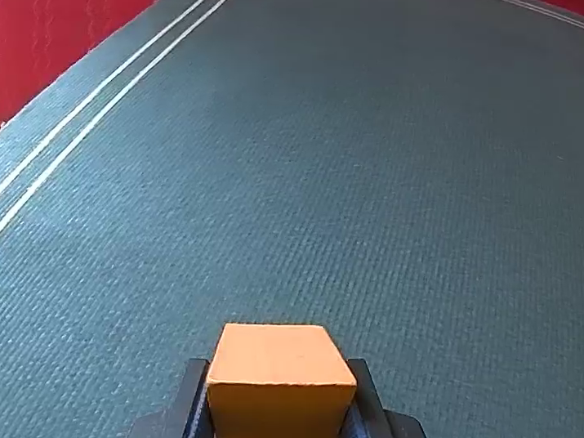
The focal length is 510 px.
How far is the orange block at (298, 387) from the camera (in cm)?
10.7
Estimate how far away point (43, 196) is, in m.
0.19
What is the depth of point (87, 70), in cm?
25.3
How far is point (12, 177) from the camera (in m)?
0.19
